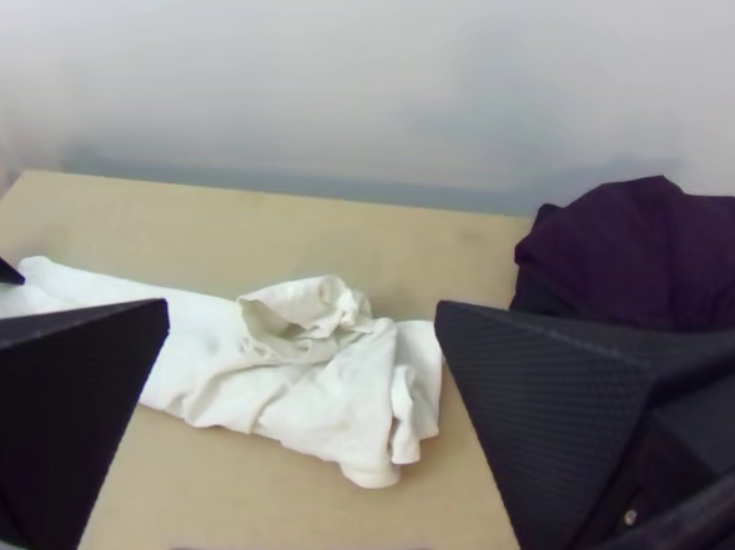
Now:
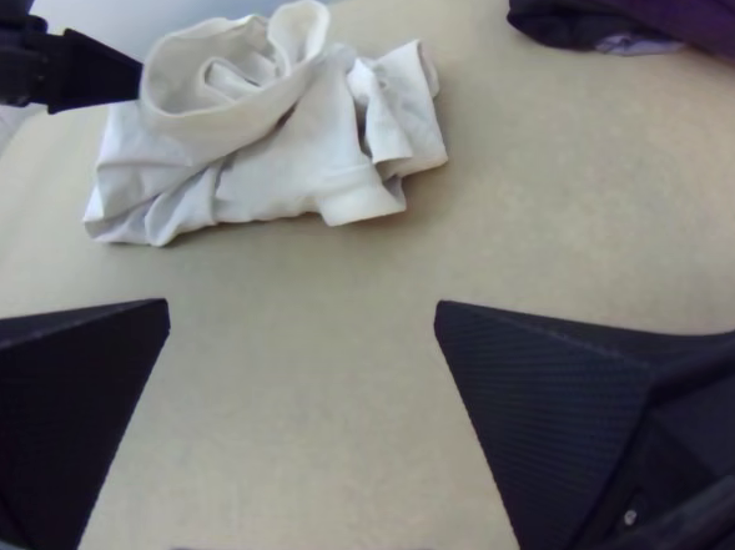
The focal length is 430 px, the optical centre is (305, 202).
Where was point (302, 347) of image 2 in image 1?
[297, 540]
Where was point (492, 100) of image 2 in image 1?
hidden
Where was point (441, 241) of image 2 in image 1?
[404, 491]
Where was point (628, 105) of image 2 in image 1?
hidden
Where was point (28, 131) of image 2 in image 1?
[29, 191]
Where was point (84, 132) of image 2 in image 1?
[95, 241]
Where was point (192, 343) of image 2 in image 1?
[211, 516]
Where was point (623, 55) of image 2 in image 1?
hidden
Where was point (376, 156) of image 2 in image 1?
[379, 450]
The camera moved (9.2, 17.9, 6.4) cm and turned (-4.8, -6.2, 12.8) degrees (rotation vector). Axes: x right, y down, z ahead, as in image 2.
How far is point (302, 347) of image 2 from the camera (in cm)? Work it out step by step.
Match in image 1: (297, 540)
Lens distortion: too large to triangulate
Estimated depth ≈ 25.1 cm
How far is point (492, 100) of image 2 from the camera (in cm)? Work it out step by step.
Match in image 1: hidden, so can't triangulate
Estimated depth ≈ 30.3 cm
